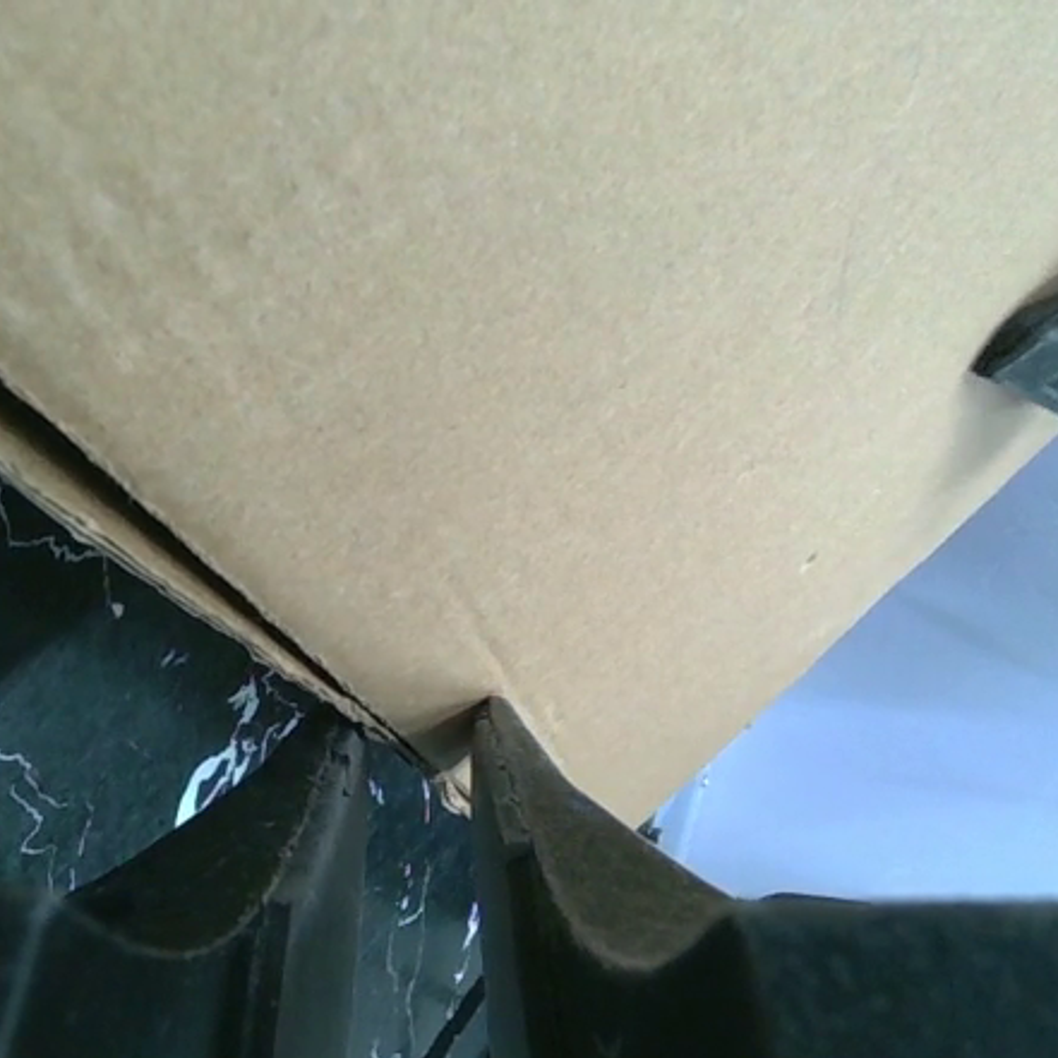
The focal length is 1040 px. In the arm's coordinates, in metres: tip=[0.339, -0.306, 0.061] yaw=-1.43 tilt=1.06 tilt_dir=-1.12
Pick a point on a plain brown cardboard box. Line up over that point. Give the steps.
Plain brown cardboard box: at (521, 490)
Where the gripper would land: (163, 608)
Offset right in the picture ≈ 0.006 m
Offset up in the picture ≈ 0.036 m
Picture right, in the arm's axes = (cos(yaw), sin(yaw)) = (cos(-1.43), sin(-1.43)) = (0.140, -0.990)
Picture up, in the arm's axes = (-sin(yaw), cos(yaw)) = (0.990, 0.140)
Move = offset right · picture right + offset up · picture up = 0.006 · (0.140, -0.990) + 0.036 · (0.990, 0.140) = (0.036, -0.001) m
Target = tip + move = (0.339, -0.306) + (0.036, -0.001) = (0.375, -0.307) m
Distance to move = √(0.036² + (-0.001)²) = 0.036 m
Already lined up (within 0.02 m)? 0.036 ≥ 0.02, so no
